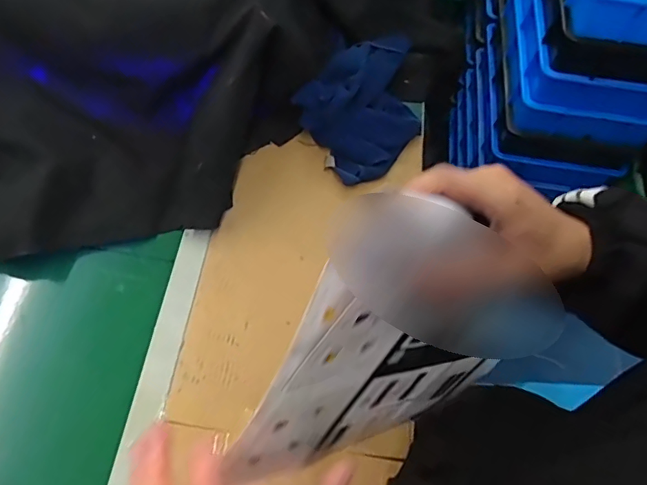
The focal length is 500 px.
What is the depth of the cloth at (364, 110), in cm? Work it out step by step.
Edge pixels: (354, 44), (354, 186)
True size ~ 22.6 cm
Size in the image = 186 - 44 = 142 px
Depth = focal length * true size / size in the image = 500 * 22.6 / 142 = 79.6 cm
